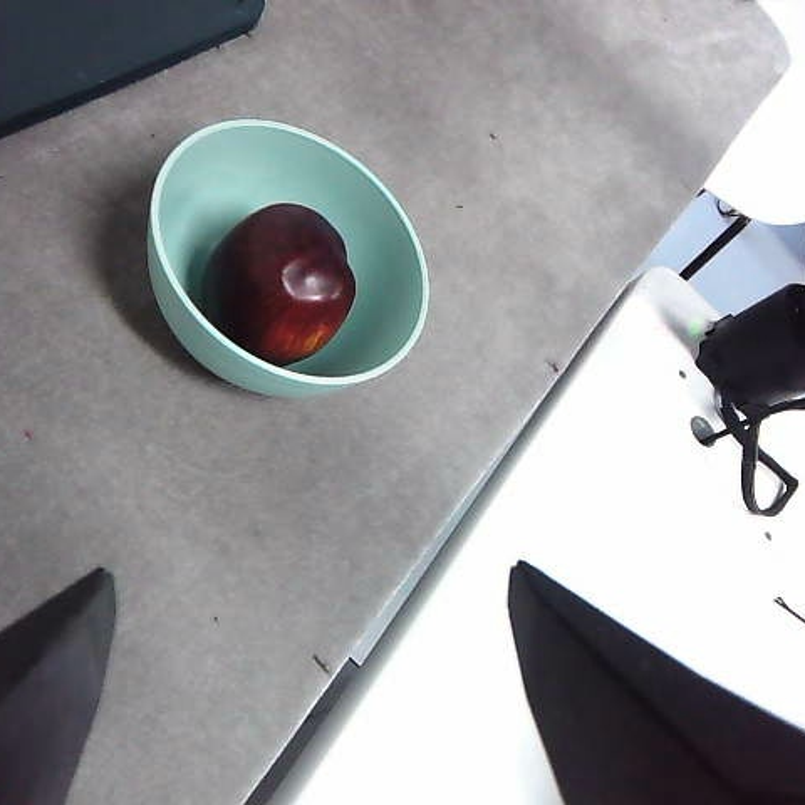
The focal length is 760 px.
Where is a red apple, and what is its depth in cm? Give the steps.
Location: (277, 277)
Opposite edges: (230, 232), (332, 334)
Size in the image = √((332 - 230)² + (334 - 232)²) = 144 px
True size ≈ 5.7 cm
Depth = focal length · true size / size in the image = 760 · 5.7 / 144 = 30.1 cm
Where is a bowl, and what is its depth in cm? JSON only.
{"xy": [232, 168], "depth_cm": 33.2}
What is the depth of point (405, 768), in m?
0.30
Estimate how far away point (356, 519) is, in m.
0.33
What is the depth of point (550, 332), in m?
0.44
